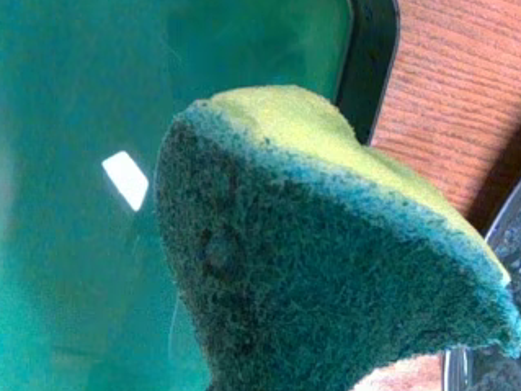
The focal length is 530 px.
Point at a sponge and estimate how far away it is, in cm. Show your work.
Location: (338, 275)
Opposite edges: (193, 318), (476, 233)
Apparent span = sqrt((476 - 193)^2 + (318 - 233)^2) = 295 px
Actual span ≈ 4.0 cm
Distance from the camera = focal length * actual span / apparent span = 530 * 4.0 / 295 = 7.2 cm
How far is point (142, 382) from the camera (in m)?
0.264
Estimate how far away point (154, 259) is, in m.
0.234
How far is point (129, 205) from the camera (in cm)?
22.2
